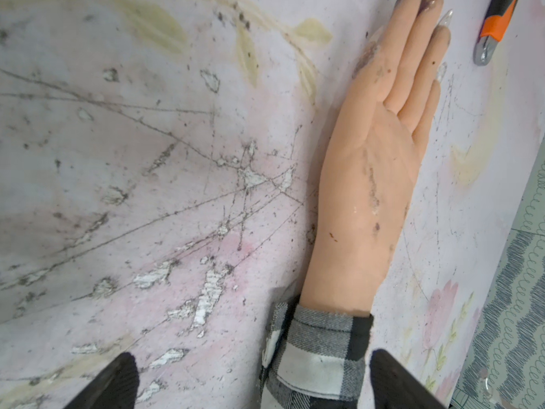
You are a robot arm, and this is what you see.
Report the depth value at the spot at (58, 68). 8.8 cm
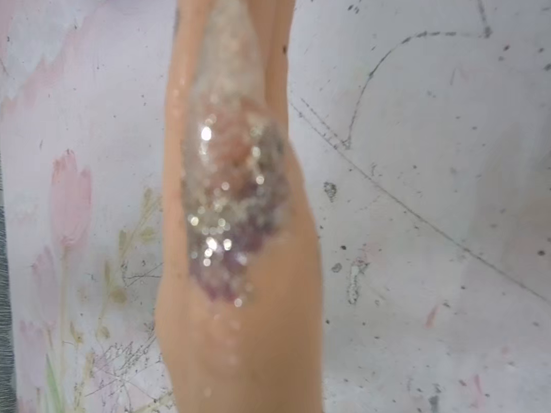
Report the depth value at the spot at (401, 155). 17.6 cm
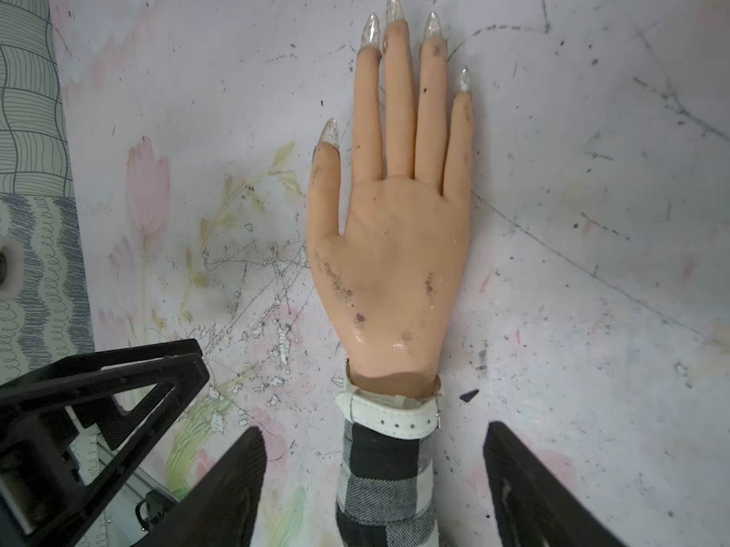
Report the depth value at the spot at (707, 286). 12.1 cm
